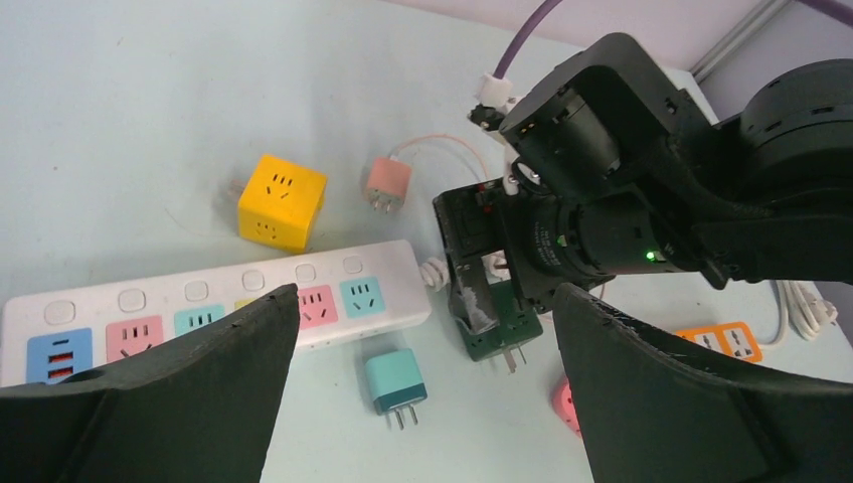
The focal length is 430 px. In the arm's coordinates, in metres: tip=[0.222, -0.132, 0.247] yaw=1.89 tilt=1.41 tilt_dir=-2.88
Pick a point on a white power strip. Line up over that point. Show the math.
White power strip: at (78, 327)
Where the gripper would land: (330, 410)
Offset right in the image ~ -0.181 m
Offset up in the image ~ 0.041 m
Image right, in the arm's axes = (cos(yaw), sin(yaw)) = (cos(1.89), sin(1.89)) = (-0.314, 0.949)
Image up, in the arm's axes = (-sin(yaw), cos(yaw)) = (-0.949, -0.314)
Move = offset right * image right + offset up * image up = -0.181 * (-0.314, 0.949) + 0.041 * (-0.949, -0.314) = (0.018, -0.185) m
New position = tip + move = (0.222, -0.132) + (0.018, -0.185) = (0.240, -0.317) m
Distance to move = sqrt(0.018**2 + (-0.185)**2) = 0.186 m
Lined up to begin with (within 0.02 m)? 0.186 >= 0.02, so no
